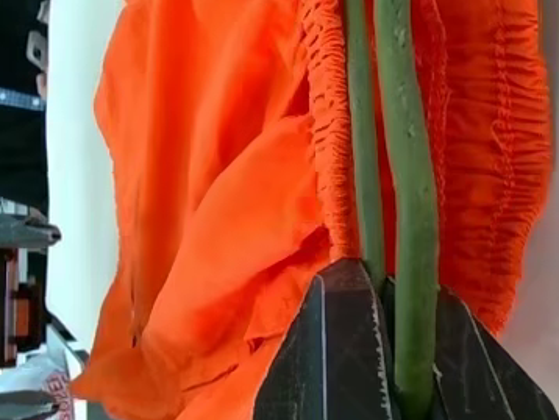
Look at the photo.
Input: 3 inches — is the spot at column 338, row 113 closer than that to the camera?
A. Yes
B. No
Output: B
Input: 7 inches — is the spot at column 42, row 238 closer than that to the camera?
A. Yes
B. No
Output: B
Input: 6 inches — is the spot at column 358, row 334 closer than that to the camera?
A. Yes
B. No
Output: A
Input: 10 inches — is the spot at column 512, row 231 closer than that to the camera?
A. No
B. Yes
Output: B
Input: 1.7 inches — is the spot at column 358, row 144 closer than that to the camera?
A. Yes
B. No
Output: B
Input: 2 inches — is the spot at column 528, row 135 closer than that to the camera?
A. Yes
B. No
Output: B
